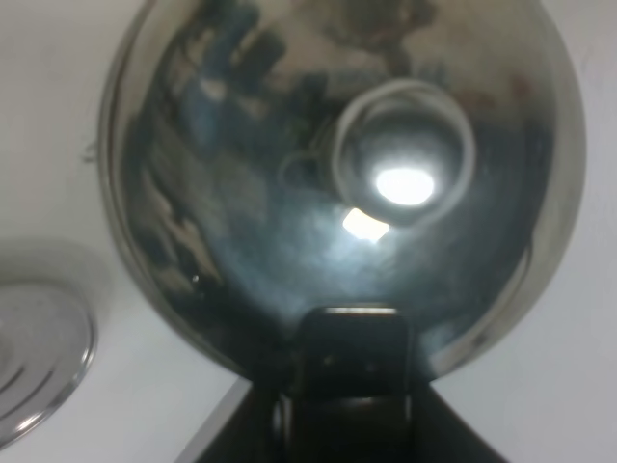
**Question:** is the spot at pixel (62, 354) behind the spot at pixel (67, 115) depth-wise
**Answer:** yes

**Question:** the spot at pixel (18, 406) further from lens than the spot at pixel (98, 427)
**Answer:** no

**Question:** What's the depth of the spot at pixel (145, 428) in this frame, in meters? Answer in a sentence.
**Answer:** The spot at pixel (145, 428) has a depth from the camera of 0.354 meters.

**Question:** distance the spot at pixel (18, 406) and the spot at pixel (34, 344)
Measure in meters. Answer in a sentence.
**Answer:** The vector from the spot at pixel (18, 406) to the spot at pixel (34, 344) has a length of 0.038 meters.

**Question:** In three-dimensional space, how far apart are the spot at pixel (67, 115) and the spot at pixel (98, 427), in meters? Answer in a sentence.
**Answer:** The segment joining the spot at pixel (67, 115) and the spot at pixel (98, 427) has a length of 0.192 meters.

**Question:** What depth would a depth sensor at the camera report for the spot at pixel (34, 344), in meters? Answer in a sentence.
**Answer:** The estimated depth of the spot at pixel (34, 344) from the camera is 0.241 meters.

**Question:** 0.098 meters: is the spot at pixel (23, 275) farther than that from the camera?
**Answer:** yes

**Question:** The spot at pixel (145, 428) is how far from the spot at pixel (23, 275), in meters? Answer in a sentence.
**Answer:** The spot at pixel (23, 275) and the spot at pixel (145, 428) sit about 0.171 meters from each other.

